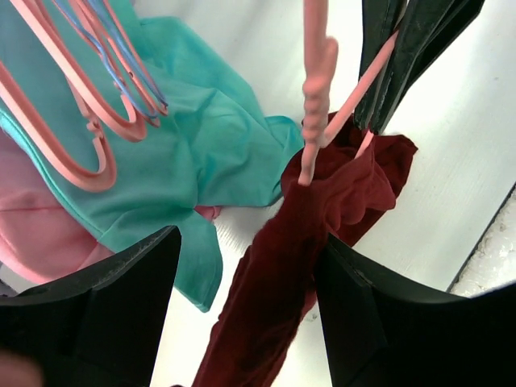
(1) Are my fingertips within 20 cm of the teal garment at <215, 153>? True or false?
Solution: false
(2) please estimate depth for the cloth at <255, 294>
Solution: 12.7 cm
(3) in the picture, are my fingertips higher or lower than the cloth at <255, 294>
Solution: higher
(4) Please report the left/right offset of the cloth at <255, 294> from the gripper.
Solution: right by 0.6 cm
